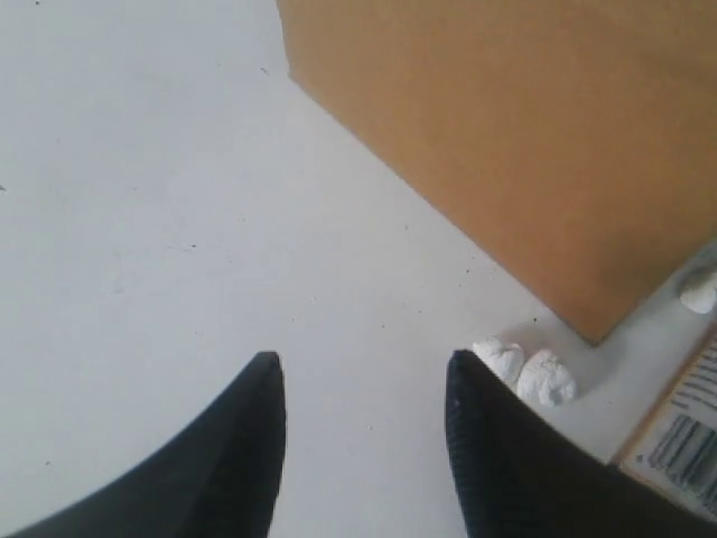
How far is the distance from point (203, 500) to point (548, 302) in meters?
0.19

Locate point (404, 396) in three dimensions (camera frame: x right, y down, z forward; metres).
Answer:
(0.019, 0.061, 0.220)

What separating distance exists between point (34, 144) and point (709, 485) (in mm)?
333

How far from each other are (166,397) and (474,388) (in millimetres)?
165

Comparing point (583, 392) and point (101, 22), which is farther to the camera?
point (101, 22)

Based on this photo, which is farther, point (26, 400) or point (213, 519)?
point (26, 400)

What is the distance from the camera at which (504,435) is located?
8.3cm

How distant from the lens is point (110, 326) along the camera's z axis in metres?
0.24

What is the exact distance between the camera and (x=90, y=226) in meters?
0.27

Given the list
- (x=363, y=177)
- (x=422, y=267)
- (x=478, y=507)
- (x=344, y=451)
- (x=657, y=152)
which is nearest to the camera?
(x=478, y=507)

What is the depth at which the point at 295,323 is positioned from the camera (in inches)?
9.36

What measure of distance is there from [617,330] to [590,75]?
0.13 metres

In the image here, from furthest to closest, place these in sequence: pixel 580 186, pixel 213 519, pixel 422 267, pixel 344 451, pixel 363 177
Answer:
pixel 363 177 → pixel 422 267 → pixel 344 451 → pixel 580 186 → pixel 213 519

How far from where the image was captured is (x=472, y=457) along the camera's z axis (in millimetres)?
96

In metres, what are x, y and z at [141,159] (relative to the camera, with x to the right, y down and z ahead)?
(-0.111, -0.044, 0.287)

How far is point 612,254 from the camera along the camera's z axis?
7.16 inches

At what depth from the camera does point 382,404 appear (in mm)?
219

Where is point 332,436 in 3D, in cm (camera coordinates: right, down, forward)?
(-1.0, 7.4, 21.4)

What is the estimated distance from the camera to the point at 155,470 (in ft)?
0.24

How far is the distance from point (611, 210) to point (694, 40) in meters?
0.06

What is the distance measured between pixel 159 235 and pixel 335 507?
14.5cm

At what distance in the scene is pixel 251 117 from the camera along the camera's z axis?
0.982 ft

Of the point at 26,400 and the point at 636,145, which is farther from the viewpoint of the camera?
the point at 26,400
